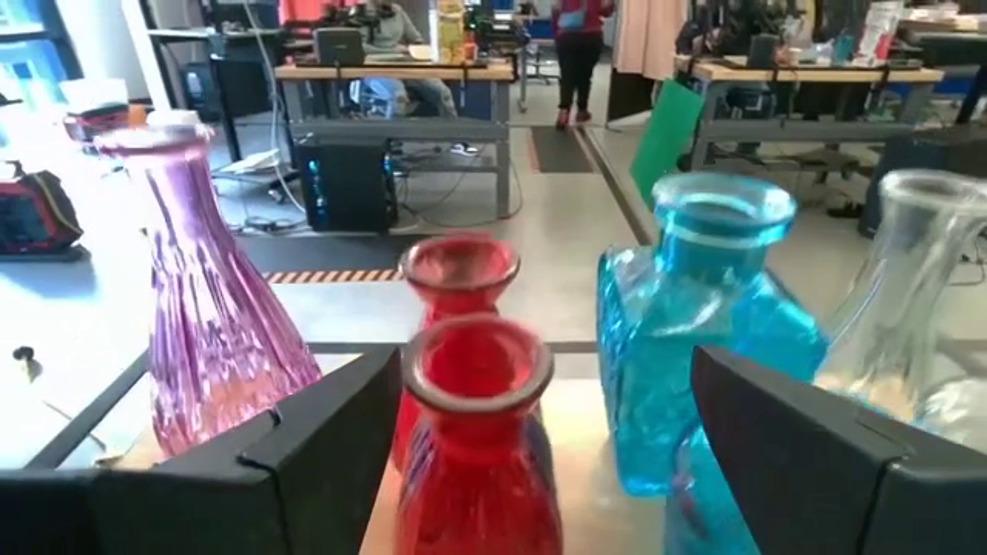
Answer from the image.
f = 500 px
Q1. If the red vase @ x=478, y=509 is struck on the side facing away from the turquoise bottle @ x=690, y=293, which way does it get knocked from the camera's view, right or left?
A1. right

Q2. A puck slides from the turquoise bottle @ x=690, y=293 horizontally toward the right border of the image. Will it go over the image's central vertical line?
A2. no

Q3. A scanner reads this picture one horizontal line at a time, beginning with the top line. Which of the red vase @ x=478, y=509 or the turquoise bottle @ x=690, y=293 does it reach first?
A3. the turquoise bottle

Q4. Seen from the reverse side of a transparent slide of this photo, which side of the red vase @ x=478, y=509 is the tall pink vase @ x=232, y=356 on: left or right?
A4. right

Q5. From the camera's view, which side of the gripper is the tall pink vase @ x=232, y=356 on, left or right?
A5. left

